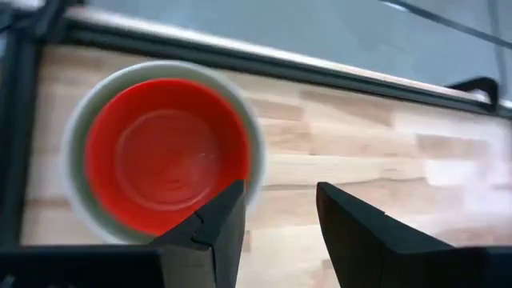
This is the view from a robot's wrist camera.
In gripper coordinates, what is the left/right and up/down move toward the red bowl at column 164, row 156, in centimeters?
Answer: Left: 10.2cm and down: 3.9cm
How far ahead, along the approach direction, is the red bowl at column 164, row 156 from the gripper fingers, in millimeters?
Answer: 136mm
